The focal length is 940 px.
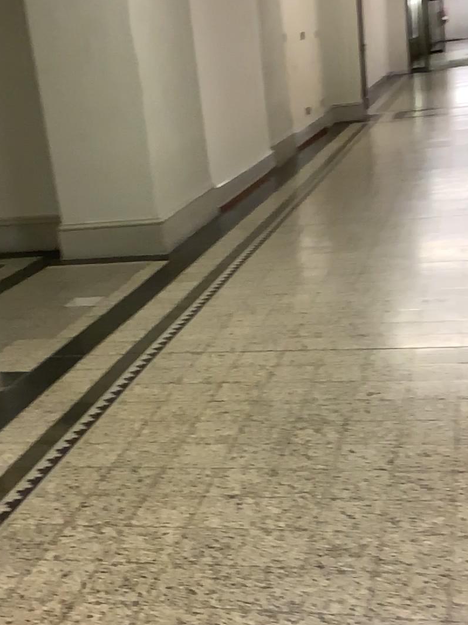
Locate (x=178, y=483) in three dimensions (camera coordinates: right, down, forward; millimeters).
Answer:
(-188, 576, 3151)

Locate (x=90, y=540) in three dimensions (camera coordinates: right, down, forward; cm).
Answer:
(-44, 69, 285)

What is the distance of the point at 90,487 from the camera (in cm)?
320

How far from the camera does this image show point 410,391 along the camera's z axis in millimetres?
3687

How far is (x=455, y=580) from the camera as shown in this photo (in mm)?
2432

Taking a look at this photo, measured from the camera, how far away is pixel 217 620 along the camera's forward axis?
7.81 ft

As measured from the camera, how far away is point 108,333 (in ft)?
15.9

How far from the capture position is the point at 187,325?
4.85 meters

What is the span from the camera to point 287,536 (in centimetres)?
274

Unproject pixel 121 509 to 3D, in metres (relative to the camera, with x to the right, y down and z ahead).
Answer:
(-0.36, 0.64, 3.02)

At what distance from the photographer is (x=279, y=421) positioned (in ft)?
11.6

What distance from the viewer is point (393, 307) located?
473cm
